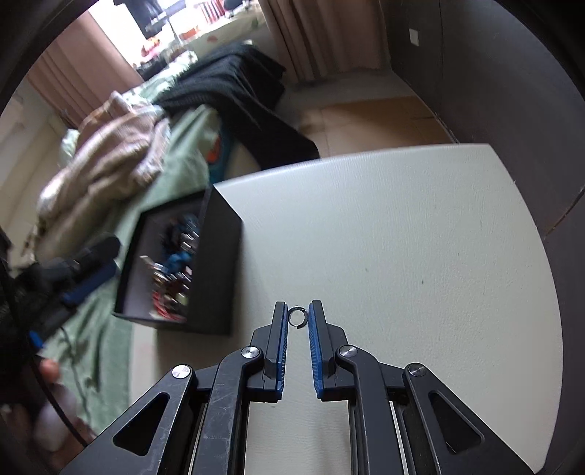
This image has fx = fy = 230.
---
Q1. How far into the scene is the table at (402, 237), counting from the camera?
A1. 16.6 centimetres

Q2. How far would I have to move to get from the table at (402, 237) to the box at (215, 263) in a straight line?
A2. 15.2 centimetres

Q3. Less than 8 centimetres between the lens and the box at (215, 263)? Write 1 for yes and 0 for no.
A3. 0

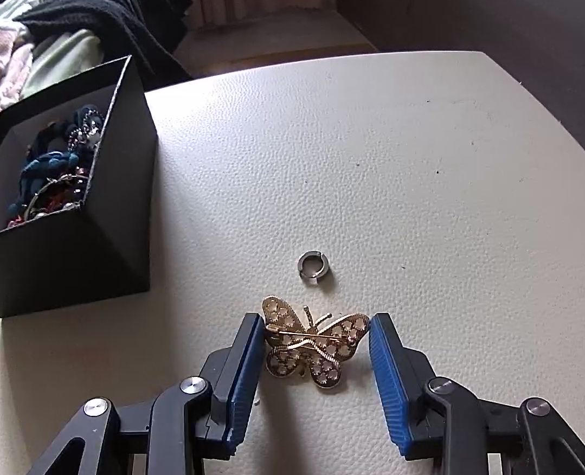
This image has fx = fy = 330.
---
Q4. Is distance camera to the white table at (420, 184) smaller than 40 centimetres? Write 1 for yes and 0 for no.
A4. 1

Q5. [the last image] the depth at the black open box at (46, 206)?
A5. 11.7 centimetres

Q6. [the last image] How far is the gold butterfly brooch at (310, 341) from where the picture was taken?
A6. 11.6 centimetres

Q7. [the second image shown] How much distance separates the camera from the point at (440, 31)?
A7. 72.3 centimetres

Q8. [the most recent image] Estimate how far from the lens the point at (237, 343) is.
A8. 9.8 centimetres

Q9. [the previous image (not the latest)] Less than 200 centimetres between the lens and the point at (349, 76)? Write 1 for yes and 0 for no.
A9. 1

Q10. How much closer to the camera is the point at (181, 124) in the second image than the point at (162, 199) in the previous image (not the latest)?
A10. 11.8 centimetres

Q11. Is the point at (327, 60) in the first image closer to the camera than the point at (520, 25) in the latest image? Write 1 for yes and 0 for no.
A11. 0

